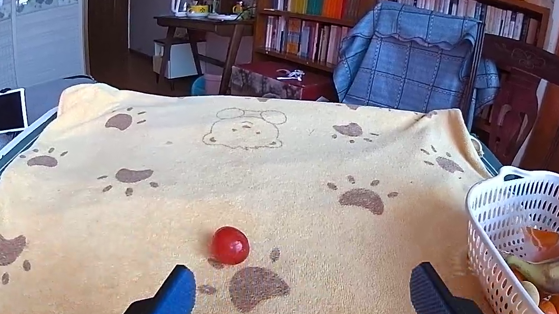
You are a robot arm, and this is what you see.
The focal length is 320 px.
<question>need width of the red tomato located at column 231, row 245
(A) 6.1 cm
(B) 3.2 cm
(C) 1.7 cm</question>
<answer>(B) 3.2 cm</answer>
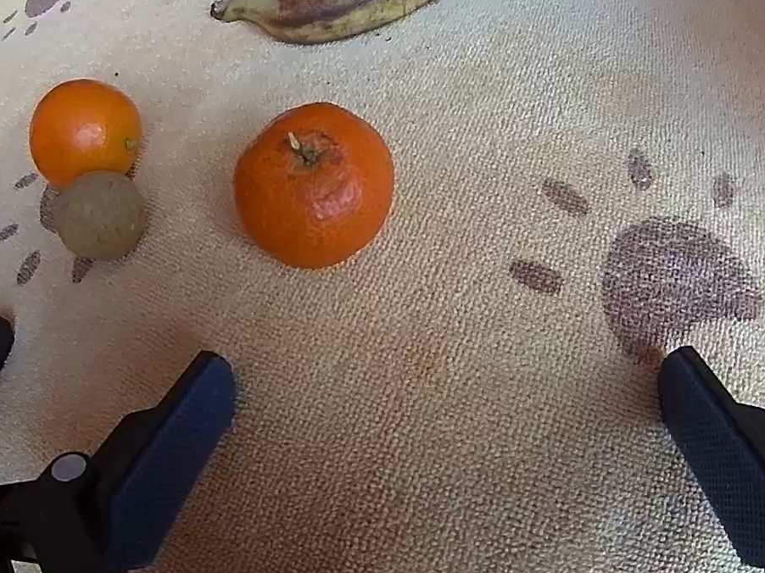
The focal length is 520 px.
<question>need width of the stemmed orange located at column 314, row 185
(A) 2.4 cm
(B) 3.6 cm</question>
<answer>(B) 3.6 cm</answer>
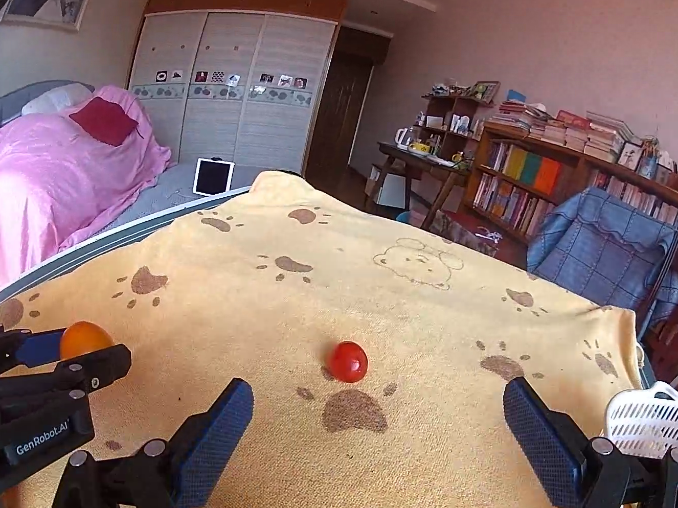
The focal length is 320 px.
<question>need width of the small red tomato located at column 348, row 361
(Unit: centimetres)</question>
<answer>2.9 cm</answer>
